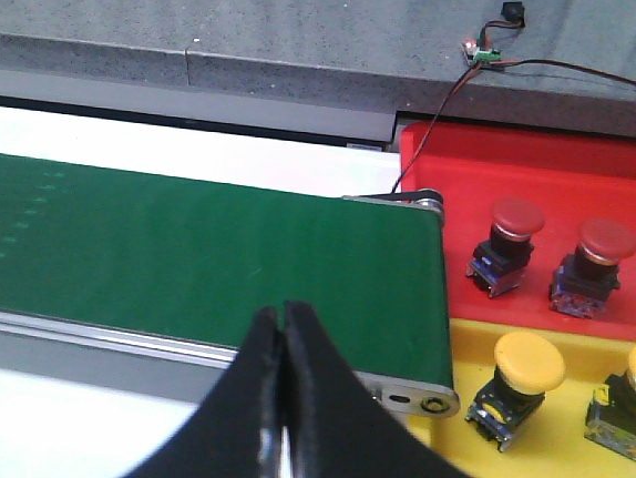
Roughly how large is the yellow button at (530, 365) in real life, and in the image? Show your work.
Physical span ≈ 3.7 cm
Endpoints: (519, 330), (540, 392)
Span in pixels = √((540 - 519)² + (392 - 330)²) = 65 px
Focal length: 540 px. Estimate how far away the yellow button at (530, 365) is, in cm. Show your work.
Distance from the camera = focal length × physical span / span in pixels = 540 × 3.7 / 65 = 30.7 cm
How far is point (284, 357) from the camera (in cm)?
9.1
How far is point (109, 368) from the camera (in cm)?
38.8
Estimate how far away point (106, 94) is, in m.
0.620
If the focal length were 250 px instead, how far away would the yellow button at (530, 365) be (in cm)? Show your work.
Distance from the camera = focal length × physical span / span in pixels = 250 × 3.7 / 65 = 14.2 cm
